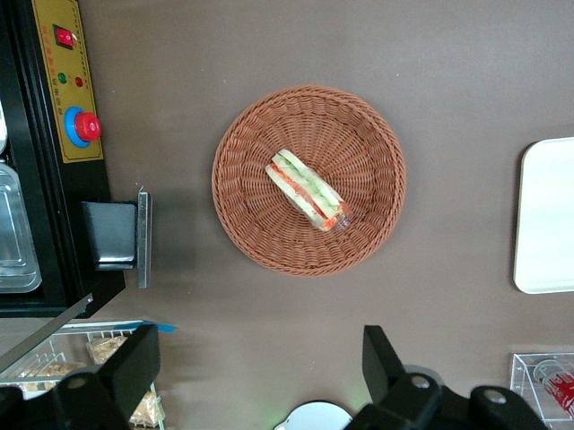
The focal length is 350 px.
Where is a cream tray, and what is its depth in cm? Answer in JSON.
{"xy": [547, 215], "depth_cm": 57.3}
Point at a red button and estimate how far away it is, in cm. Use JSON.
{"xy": [76, 125], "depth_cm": 49.1}
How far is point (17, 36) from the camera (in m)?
0.413
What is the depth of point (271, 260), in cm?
56.8
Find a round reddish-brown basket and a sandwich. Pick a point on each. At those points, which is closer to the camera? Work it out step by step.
Round reddish-brown basket: pixel (260, 233), depth ≈ 58.5 cm
Sandwich: pixel (307, 190), depth ≈ 48.9 cm
Compare the depths: 48.9 < 58.5
Closer: sandwich
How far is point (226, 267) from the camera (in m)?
0.630
